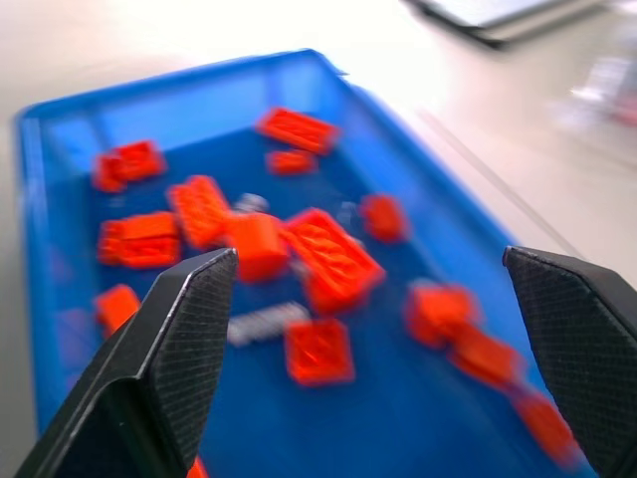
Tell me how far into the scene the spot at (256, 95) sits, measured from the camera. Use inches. Estimated at 12.9 inches.
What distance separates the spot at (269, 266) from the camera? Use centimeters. It's roughly 23.0 centimeters from the lens.
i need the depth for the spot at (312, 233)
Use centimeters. Looks like 24.0 centimeters.
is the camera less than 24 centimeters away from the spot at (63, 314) Yes.
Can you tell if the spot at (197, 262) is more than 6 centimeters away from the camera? Yes.
